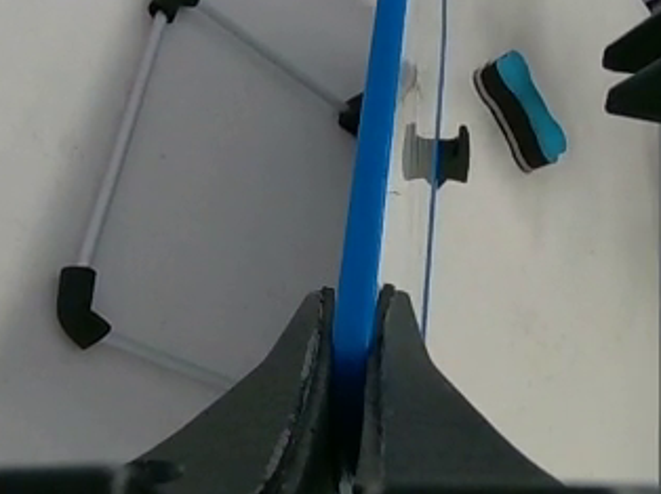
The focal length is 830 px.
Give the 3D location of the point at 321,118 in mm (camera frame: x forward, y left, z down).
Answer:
(377, 4, -59)

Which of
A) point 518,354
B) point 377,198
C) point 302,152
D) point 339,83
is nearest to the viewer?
point 377,198

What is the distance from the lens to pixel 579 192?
553 millimetres

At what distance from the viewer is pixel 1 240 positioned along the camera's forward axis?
0.252 m

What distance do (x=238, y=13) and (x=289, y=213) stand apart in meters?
0.091

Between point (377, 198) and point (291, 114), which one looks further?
point (291, 114)

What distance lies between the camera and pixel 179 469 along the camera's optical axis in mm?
75

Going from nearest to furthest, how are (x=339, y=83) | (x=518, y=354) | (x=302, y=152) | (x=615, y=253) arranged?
(x=302, y=152)
(x=339, y=83)
(x=518, y=354)
(x=615, y=253)

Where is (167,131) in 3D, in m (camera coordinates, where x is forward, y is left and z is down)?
(0.310, 0.060, -0.043)

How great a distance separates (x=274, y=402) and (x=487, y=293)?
35.0 centimetres

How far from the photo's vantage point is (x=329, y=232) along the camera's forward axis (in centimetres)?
35.8

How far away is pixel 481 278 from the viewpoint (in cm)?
43.4

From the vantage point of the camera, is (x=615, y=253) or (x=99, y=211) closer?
(x=99, y=211)

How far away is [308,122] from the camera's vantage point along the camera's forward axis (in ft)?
1.214

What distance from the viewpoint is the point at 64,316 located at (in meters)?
0.257

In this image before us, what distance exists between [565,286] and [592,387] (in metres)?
0.062

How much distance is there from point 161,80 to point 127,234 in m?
0.066

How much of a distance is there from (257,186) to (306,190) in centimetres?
2.8

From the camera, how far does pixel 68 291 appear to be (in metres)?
0.260

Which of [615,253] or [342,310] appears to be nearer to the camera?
[342,310]

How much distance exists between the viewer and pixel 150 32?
12.50 inches

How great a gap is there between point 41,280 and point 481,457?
8.18 inches

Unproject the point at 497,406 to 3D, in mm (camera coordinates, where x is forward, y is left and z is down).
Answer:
(410, -84, 79)
